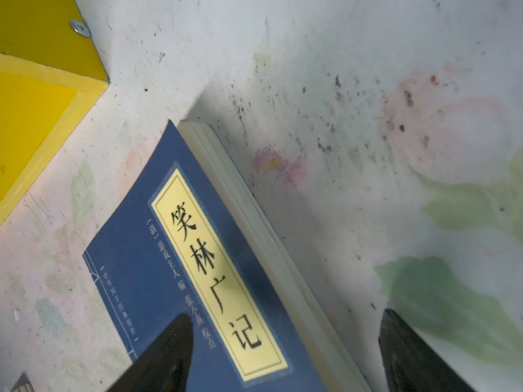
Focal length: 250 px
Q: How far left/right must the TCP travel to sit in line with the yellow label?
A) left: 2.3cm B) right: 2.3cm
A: A)
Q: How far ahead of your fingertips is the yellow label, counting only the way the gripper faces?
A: 1.4cm.
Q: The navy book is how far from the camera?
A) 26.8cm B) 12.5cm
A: B)
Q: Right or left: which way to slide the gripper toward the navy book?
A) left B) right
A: A)
